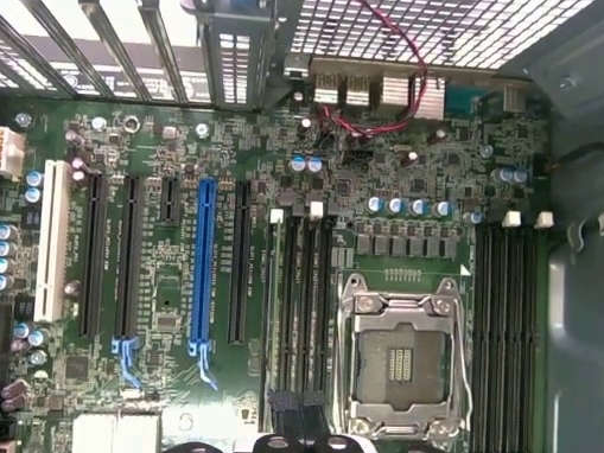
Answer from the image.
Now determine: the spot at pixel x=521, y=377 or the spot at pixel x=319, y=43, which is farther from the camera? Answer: The spot at pixel x=521, y=377.
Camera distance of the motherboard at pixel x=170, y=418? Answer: 0.258 metres.
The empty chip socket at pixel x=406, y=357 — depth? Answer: 0.276 metres.
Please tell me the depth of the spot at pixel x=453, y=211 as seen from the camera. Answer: 0.288 metres.
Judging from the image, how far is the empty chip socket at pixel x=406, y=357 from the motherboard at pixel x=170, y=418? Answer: 0.140 metres.
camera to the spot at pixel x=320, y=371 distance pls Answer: 0.269 metres.
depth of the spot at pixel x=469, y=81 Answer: 0.269 metres.
